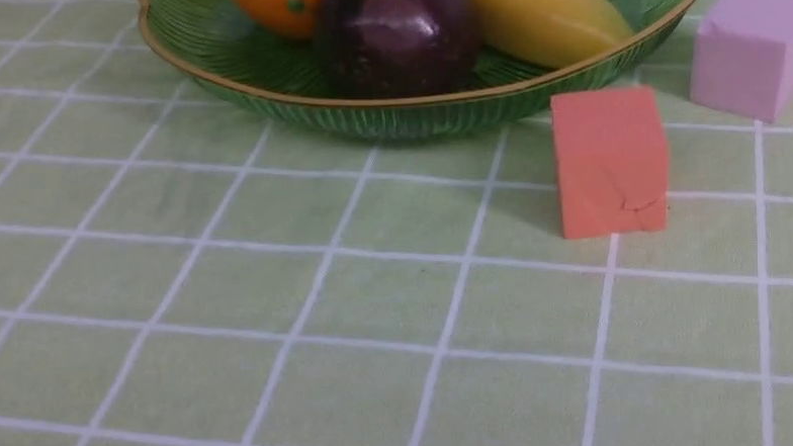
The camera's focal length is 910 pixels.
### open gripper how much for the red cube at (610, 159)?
3.6 cm

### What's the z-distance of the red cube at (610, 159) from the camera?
29.2 cm

